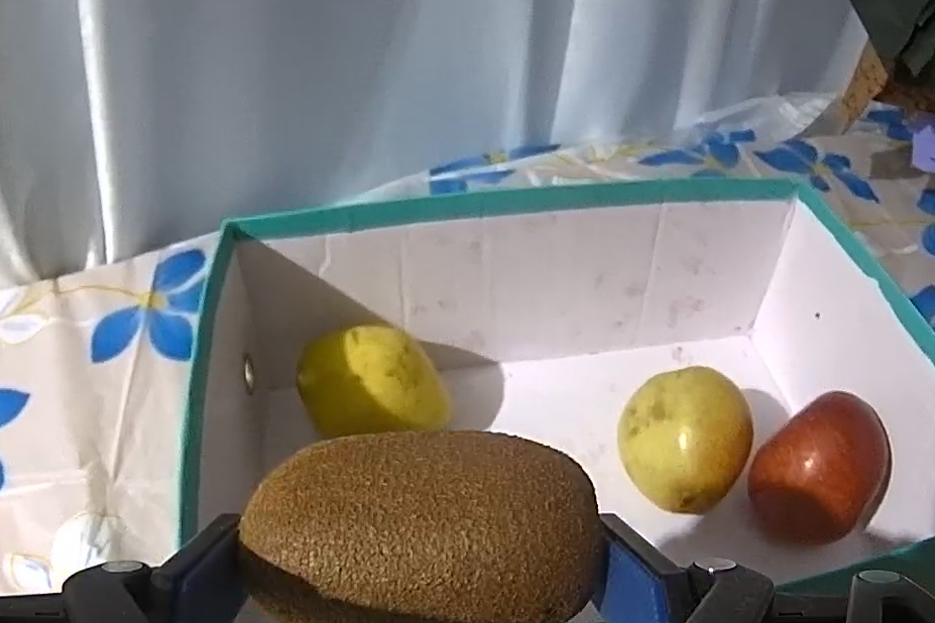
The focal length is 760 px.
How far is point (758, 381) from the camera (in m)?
0.39
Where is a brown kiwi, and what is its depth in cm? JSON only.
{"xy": [392, 537], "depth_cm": 12.0}
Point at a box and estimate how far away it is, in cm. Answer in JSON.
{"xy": [544, 301], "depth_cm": 38.1}
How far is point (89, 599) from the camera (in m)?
0.09
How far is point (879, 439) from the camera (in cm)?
28.4
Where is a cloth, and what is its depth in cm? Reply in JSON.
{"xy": [56, 387], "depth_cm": 40.6}
